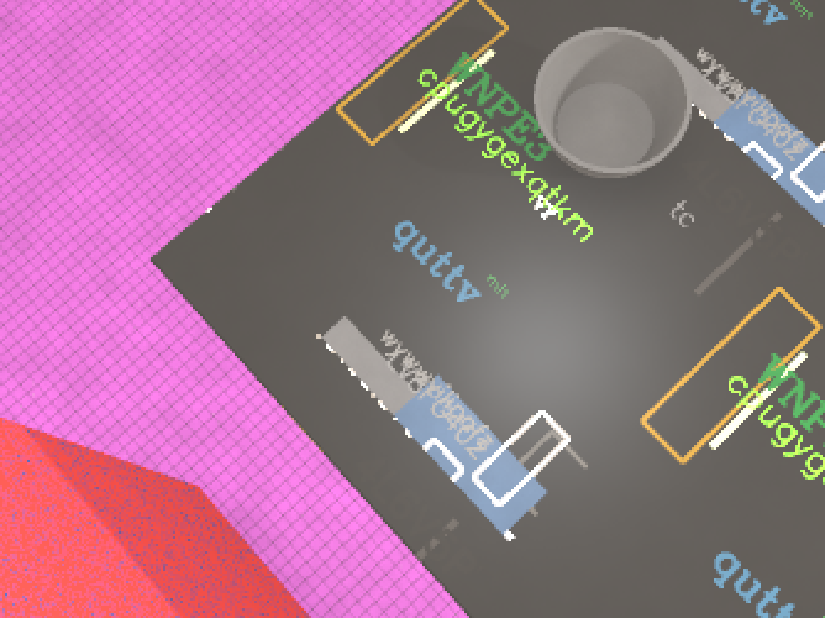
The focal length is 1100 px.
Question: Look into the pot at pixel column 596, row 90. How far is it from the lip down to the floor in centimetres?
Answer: 5.3 cm

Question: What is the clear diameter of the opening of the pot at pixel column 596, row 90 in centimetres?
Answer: 11.0 cm

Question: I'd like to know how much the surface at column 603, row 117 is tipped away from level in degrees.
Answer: 0°

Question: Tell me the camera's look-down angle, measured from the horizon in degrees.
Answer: 76°

